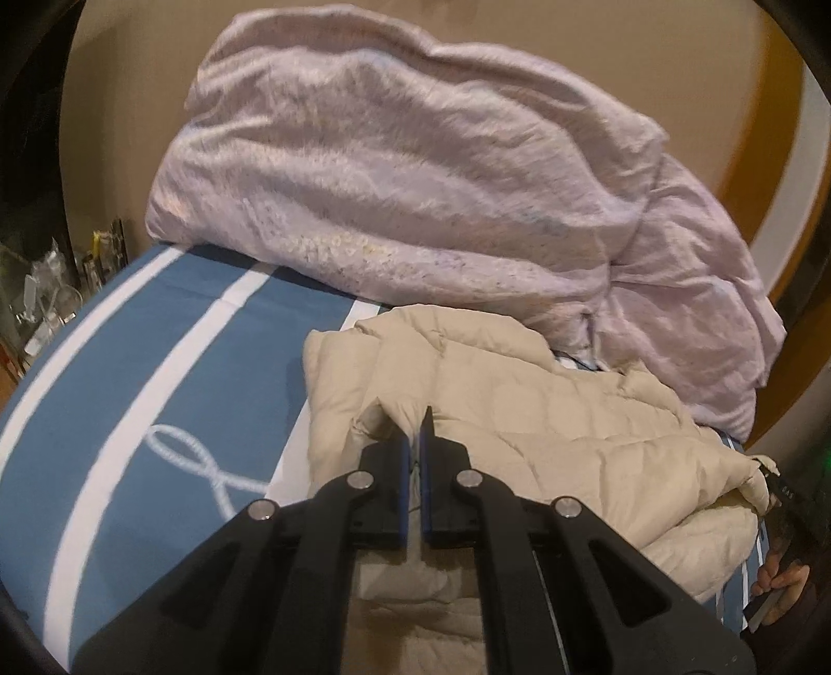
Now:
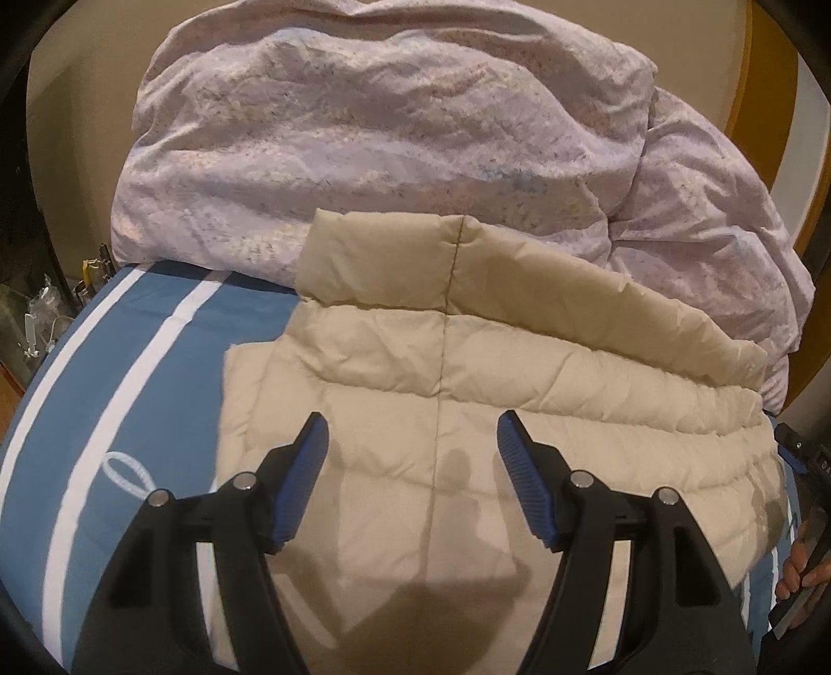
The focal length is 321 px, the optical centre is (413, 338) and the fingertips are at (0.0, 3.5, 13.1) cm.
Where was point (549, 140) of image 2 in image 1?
[576, 196]
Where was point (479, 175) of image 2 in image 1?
[518, 217]
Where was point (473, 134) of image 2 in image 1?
[519, 183]
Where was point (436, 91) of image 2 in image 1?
[495, 142]
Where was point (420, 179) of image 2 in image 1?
[471, 213]
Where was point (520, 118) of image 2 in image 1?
[557, 175]
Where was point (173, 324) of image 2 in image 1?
[223, 307]
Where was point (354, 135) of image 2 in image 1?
[420, 165]
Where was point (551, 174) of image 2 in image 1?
[574, 224]
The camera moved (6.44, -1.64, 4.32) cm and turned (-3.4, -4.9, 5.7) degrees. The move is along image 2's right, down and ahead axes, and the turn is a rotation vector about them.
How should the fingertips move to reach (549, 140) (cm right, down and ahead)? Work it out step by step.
Same point in image 1: (576, 196)
Lens distortion: too large to triangulate
Depth by eye ~ 22.2 cm
Right of the camera ~ 11.8 cm
Down from the camera ~ -17.3 cm
From the fingertips = (right, down, depth) - fingertips = (11.8, -17.3, 22.2) - (0.0, 3.5, 13.1) = (11.8, -20.8, 9.1) cm
Between the fingers? no
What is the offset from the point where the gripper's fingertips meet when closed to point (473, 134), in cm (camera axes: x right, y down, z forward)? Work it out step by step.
Same point in image 1: (519, 183)
Lens distortion: too large to triangulate
Depth by eye ~ 22.5 cm
Right of the camera ~ 5.0 cm
Down from the camera ~ -17.0 cm
From the fingertips = (right, down, depth) - fingertips = (5.0, -17.0, 22.5) - (0.0, 3.5, 13.1) = (5.0, -20.5, 9.4) cm
Between the fingers? no
